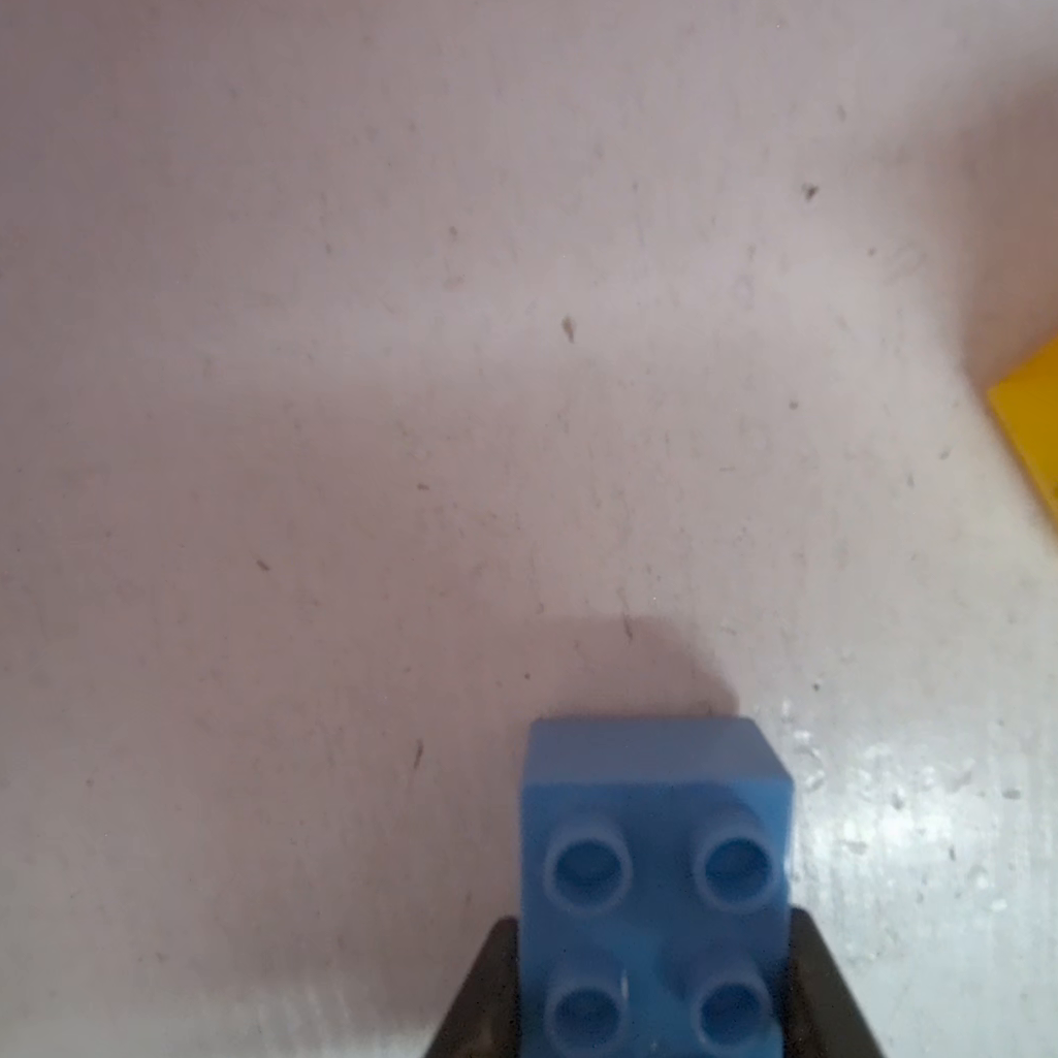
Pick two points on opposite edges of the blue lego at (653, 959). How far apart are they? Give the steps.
Physical size ≈ 3.1 cm
Edges: (519, 957), (785, 961)
Size in pixels = √((785 − 519)² + (961 − 957)²) = 266 px
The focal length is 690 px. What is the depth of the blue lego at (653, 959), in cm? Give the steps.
Distance = focal length × physical size ÷ size in pixels = 690 × 3.1 ÷ 266 = 8.0 cm
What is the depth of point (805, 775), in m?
0.103
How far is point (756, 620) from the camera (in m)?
0.099
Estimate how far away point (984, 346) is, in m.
0.094
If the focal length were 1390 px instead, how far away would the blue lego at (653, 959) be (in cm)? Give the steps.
Distance = focal length × physical size ÷ size in pixels = 1390 × 3.1 ÷ 266 = 16.2 cm
